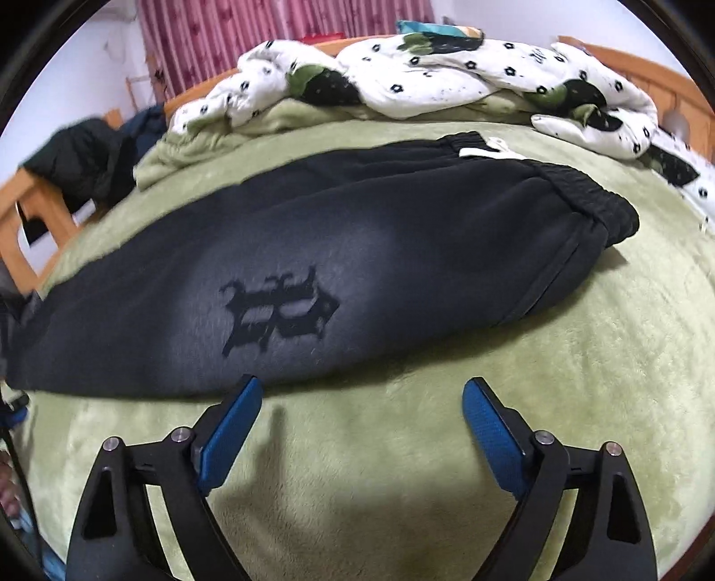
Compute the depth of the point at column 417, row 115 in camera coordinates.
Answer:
48.1 cm
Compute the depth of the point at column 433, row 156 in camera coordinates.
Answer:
27.7 cm
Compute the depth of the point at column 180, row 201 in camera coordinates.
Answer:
39.3 cm
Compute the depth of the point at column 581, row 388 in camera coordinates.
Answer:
10.4 cm
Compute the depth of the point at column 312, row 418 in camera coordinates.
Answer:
12.3 cm
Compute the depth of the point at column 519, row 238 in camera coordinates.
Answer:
14.8 cm
